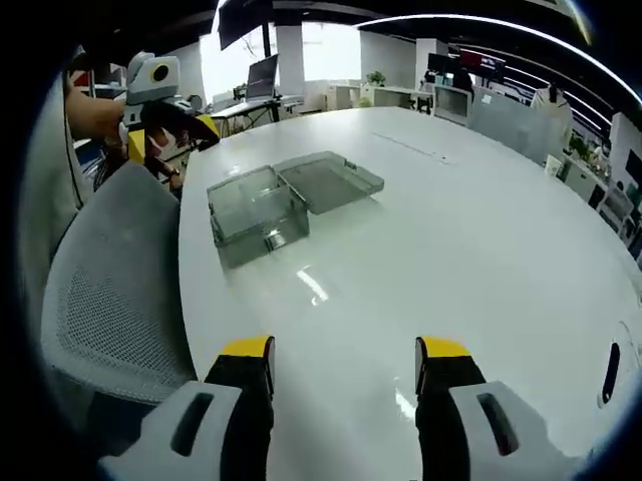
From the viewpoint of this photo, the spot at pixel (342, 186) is 31.6 cm away.
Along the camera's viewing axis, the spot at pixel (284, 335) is 17.8 cm out.
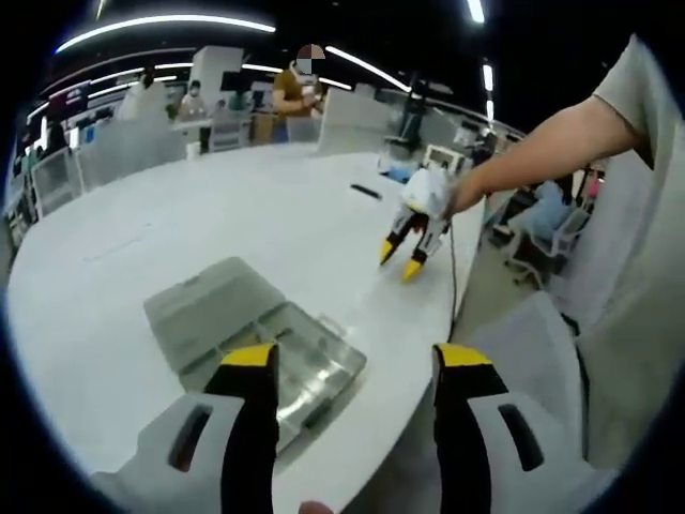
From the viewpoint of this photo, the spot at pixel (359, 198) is 69.7 cm away.
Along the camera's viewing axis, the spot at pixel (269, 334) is 22.1 cm out.
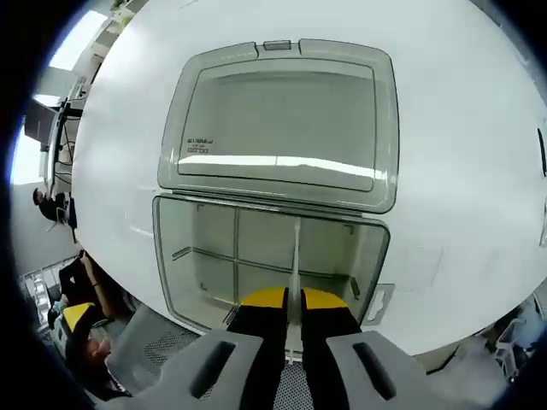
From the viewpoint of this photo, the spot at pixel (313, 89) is 10.9 cm away.
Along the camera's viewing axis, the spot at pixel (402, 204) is 12.8 cm out.
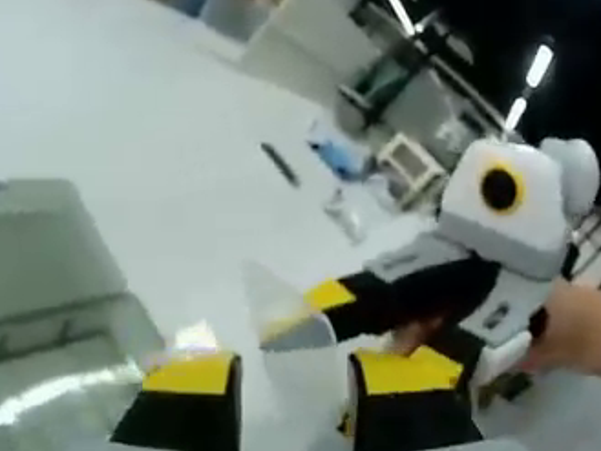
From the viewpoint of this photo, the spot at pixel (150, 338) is 26.1 cm away.
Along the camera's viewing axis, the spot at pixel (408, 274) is 19.7 cm out.
